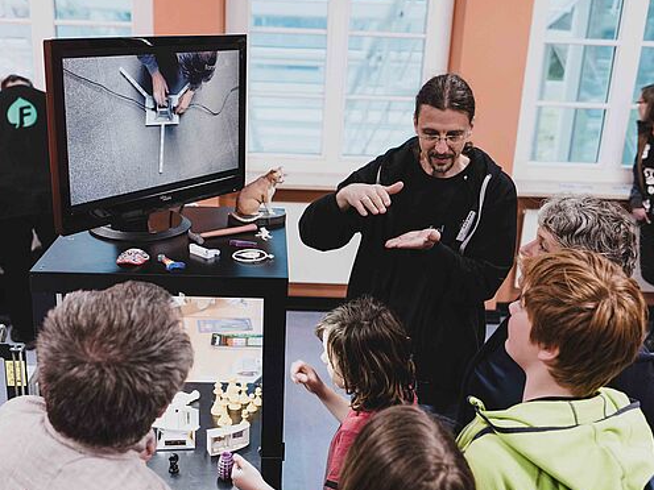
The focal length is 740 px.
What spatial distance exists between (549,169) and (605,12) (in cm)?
96

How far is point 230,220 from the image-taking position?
228 cm

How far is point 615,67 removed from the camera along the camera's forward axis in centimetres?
436

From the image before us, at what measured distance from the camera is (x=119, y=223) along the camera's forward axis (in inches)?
81.2

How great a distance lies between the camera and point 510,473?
1126 mm

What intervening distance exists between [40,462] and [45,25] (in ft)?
11.6

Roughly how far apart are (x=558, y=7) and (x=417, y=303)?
2954mm

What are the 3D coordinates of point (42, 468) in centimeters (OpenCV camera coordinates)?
(-42, 33, 109)

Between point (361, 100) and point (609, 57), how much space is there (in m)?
1.48

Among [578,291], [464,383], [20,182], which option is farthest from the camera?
[20,182]

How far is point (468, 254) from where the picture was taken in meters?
2.09

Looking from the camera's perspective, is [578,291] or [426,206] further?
[426,206]

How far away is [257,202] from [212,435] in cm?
71

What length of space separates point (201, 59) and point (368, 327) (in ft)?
2.95

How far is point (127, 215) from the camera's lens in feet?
6.58

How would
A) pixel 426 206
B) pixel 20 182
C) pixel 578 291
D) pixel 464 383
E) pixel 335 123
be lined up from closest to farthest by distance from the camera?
pixel 578 291 < pixel 464 383 < pixel 426 206 < pixel 20 182 < pixel 335 123

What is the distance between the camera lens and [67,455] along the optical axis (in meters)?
1.10

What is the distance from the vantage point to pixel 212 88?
83.8 inches

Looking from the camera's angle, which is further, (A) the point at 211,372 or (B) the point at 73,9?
(B) the point at 73,9

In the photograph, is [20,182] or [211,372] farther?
[20,182]

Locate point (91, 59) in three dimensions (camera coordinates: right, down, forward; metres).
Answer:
(-0.57, -0.45, 1.78)

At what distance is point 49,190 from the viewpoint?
143 inches

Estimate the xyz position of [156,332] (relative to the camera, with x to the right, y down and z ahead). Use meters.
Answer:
(-0.26, 0.14, 1.13)
